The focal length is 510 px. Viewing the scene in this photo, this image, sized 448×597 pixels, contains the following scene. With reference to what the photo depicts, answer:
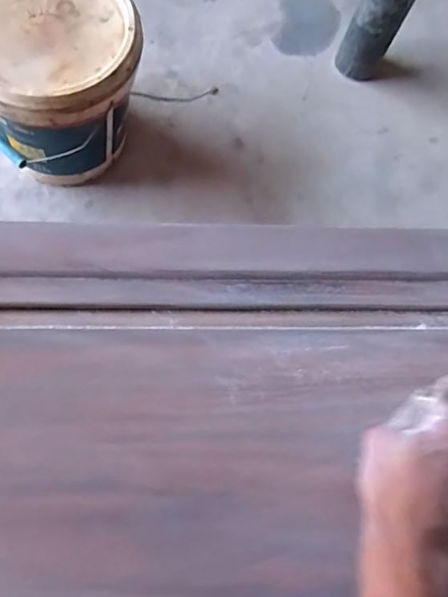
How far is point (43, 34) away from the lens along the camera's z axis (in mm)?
583

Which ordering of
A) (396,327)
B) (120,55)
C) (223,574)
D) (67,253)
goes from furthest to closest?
(120,55) → (396,327) → (67,253) → (223,574)

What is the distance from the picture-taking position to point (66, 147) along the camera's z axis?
2.073 ft

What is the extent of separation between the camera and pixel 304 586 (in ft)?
1.254

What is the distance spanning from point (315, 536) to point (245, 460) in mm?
76

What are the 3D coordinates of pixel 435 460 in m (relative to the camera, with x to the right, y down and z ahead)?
(0.145, 0.114, 0.374)

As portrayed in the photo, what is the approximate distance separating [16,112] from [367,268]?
40.1cm

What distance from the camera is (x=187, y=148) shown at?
0.779m

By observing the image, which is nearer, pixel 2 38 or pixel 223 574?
pixel 223 574

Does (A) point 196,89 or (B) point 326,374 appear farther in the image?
(A) point 196,89

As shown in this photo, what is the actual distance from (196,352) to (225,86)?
1.800 feet

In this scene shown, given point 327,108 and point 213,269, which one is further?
point 327,108

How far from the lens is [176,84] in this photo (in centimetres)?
82.5

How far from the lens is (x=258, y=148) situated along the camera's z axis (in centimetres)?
79.5

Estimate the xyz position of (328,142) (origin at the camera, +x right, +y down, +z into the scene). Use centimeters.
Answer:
(15.3, -23.5, 81.5)

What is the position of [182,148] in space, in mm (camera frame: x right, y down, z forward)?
(-65, -223, 777)

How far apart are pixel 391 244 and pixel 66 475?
33.5 cm

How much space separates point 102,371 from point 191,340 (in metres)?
0.078

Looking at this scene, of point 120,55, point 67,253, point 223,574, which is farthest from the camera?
point 120,55

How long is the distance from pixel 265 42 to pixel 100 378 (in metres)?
0.685

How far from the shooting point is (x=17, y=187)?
0.716 m

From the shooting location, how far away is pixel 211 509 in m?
0.388

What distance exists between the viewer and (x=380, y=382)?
1.471 feet
